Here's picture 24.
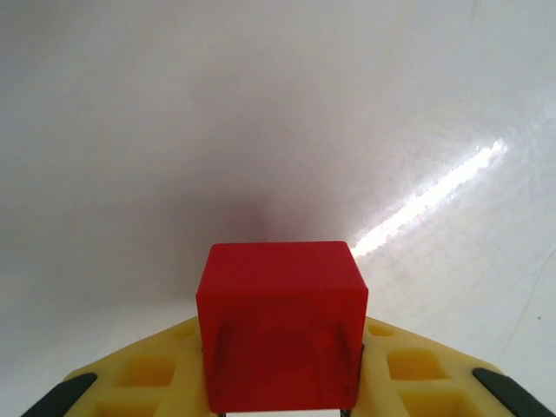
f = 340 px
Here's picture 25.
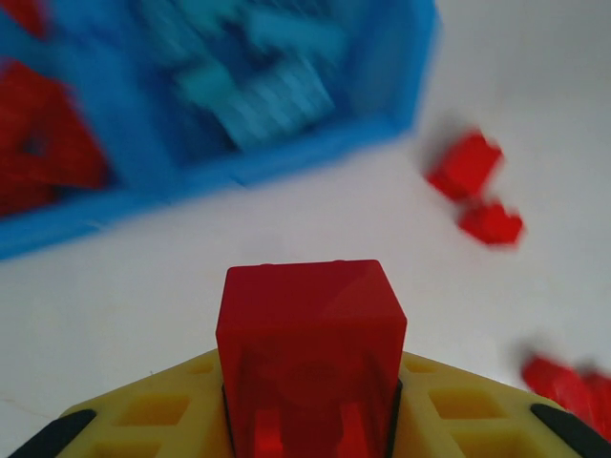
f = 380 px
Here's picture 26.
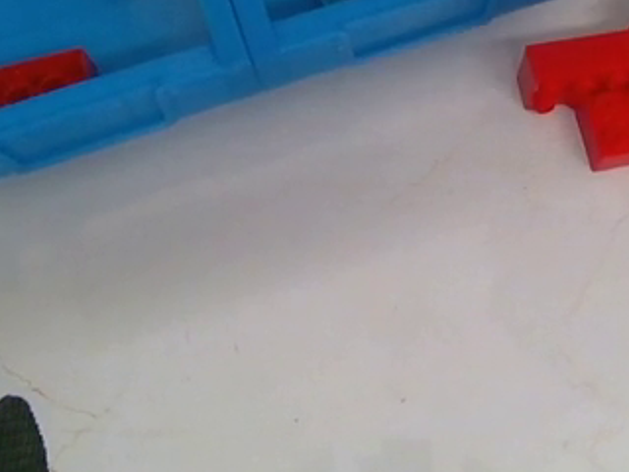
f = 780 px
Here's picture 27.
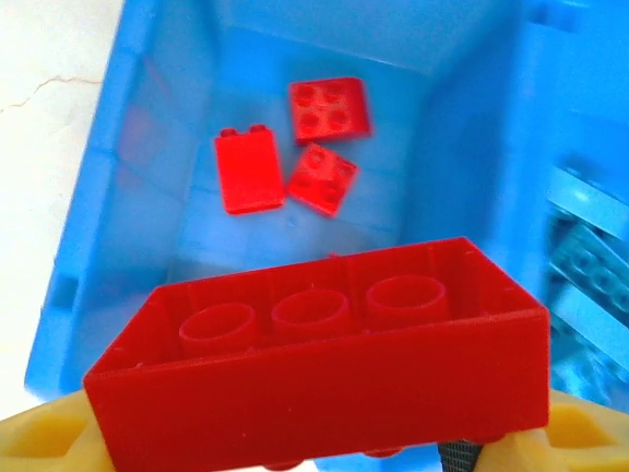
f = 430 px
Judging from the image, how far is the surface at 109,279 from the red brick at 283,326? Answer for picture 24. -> About 2.5 in apart.
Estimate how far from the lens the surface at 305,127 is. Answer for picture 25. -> It's about 9.2 in away.
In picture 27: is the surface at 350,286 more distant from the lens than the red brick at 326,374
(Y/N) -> Y.
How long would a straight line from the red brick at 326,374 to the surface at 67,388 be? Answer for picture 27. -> Roughly 4.8 in.
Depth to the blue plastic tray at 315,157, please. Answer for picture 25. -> The blue plastic tray at 315,157 sits about 8.8 in away.
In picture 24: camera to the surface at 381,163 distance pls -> Approximately 3.8 in.
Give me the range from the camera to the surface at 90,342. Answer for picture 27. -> Maybe 6.0 in.
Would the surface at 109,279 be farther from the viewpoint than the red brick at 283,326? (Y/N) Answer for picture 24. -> Y.
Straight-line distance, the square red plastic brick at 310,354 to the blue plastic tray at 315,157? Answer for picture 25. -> 6.7 in
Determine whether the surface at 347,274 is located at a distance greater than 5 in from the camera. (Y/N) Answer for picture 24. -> N.
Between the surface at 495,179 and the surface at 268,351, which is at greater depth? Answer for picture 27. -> The surface at 495,179, I'd say.
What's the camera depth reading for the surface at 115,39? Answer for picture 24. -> The camera is 3.2 in from the surface at 115,39.
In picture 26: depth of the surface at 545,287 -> The surface at 545,287 sits about 13.3 in away.
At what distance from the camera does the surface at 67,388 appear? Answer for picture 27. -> Looks like 5.5 in.
